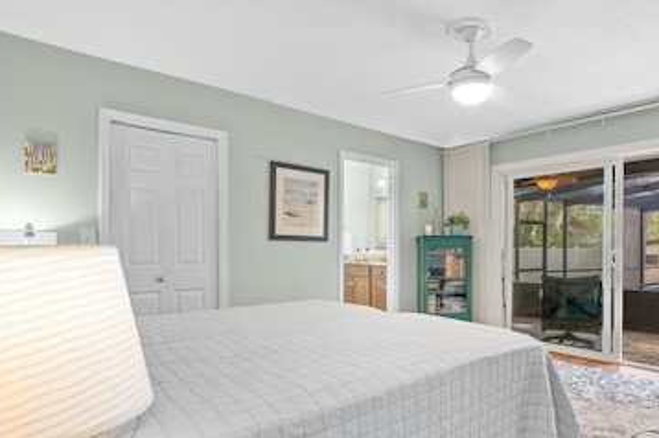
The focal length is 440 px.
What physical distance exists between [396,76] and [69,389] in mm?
3249

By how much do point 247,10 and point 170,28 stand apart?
570 millimetres

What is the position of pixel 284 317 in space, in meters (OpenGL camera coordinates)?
(-0.24, -0.60, -2.65)

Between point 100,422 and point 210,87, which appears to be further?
point 210,87

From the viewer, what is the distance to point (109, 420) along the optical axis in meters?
0.60

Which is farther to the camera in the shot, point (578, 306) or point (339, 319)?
point (578, 306)

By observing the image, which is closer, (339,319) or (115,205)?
(339,319)

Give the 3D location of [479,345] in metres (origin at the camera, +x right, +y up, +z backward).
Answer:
(0.64, -0.54, -1.76)

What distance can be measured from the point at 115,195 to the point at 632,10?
3.51 meters

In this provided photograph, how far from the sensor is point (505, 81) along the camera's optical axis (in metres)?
3.42

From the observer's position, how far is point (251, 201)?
408 centimetres

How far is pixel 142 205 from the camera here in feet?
11.8

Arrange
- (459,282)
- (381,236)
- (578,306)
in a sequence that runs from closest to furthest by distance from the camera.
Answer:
(578,306) → (459,282) → (381,236)

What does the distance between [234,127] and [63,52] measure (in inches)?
47.0

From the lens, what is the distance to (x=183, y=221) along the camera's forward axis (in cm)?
375

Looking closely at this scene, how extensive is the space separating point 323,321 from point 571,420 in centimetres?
138

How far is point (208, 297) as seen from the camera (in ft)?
12.4

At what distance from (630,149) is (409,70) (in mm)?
2279

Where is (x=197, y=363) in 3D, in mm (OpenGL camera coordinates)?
(-470, -546, -1681)

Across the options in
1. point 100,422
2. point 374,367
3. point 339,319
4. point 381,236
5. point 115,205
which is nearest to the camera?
point 100,422

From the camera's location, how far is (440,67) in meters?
3.23

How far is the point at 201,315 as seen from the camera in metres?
2.79

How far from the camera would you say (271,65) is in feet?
11.2
